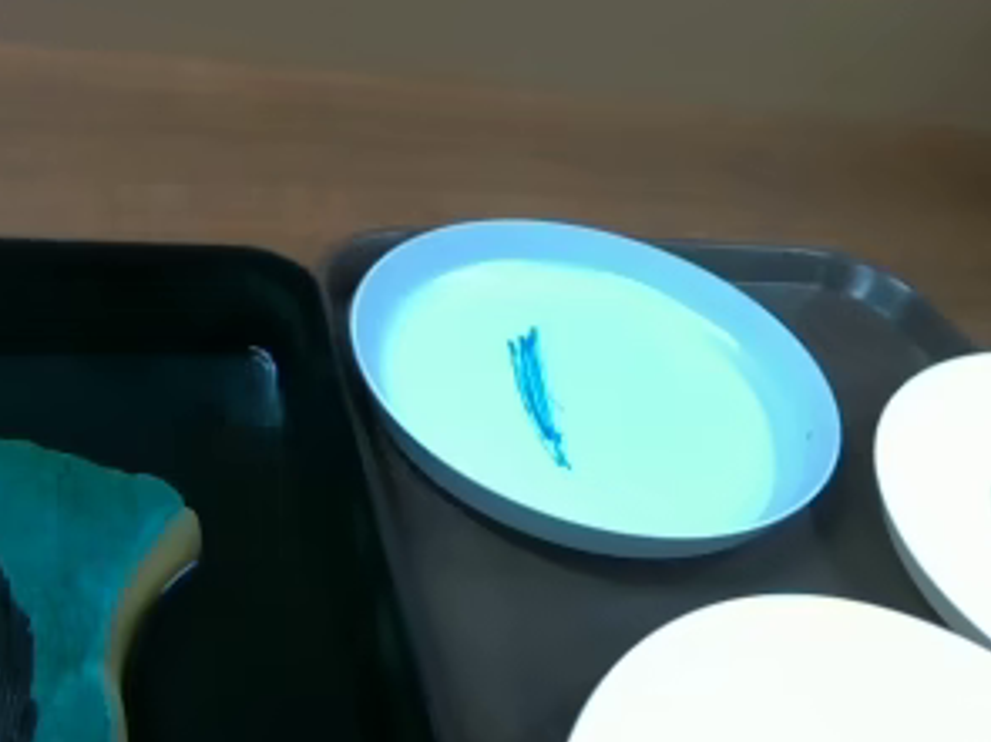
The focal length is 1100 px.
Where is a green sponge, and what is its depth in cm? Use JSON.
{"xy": [85, 528], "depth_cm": 26.9}
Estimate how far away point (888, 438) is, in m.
0.404
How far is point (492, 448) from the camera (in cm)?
37.5
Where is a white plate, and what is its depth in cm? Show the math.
Pixel: (660, 444)
Edge pixels: (359, 297), (820, 482)
Span in pixels = sqrt((820 - 359)**2 + (482 - 297)**2) = 497 px
True span ~ 18.1 cm
Distance = focal length * true span / span in pixels = 1100 * 18.1 / 497 = 40.1 cm
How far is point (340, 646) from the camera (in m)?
0.294
